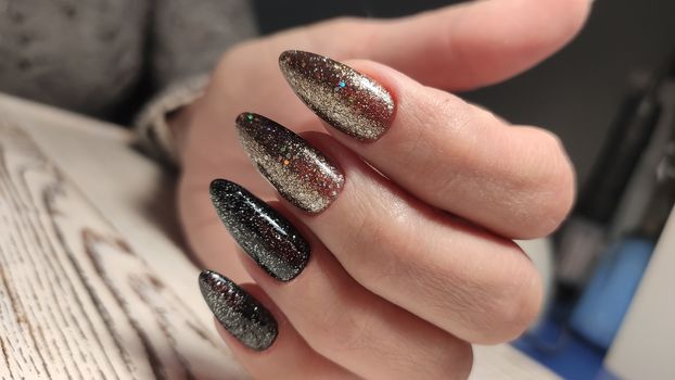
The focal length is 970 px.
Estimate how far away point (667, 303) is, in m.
0.207
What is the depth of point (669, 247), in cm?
20.8
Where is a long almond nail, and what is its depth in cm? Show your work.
Location: (339, 93)
Opposite edges: (280, 57), (389, 126)
Span in the image = √((389 − 280)² + (126 − 57)²) = 129 px
Physical span ≈ 2.1 cm
Depth = focal length × physical span ÷ span in the image = 970 × 2.1 ÷ 129 = 15.8 cm
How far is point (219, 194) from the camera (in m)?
0.164
